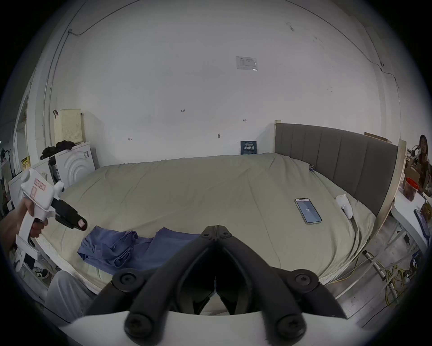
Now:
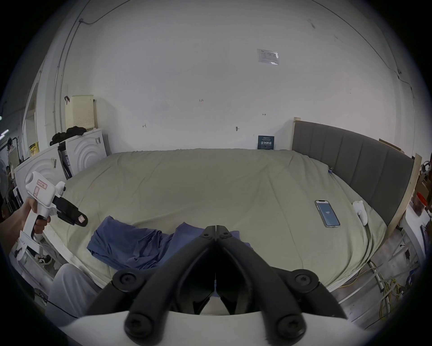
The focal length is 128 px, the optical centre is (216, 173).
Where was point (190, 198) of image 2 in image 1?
[172, 205]
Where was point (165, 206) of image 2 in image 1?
[149, 213]
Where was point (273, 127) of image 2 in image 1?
[255, 132]
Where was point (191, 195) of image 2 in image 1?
[173, 203]
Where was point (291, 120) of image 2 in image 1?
[272, 123]
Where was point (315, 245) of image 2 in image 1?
[294, 242]
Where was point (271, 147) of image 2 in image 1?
[253, 152]
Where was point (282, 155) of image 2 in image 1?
[264, 158]
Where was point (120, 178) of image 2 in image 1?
[108, 190]
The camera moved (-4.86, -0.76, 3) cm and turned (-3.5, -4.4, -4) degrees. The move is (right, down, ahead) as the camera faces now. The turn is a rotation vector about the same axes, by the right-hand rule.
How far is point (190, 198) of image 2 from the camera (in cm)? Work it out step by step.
Same point in image 1: (172, 205)
Lens distortion: small
Without the rotation = (172, 205) rotated by (3.5, 4.4, 4) degrees = (181, 193)
Disparity in x = 181 - 190 = -9 px, too small to triangulate
Depth by eye: about 48.1 cm
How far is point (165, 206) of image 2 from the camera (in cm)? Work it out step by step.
Same point in image 1: (149, 213)
Lens distortion: too large to triangulate
Depth by eye: about 43.5 cm
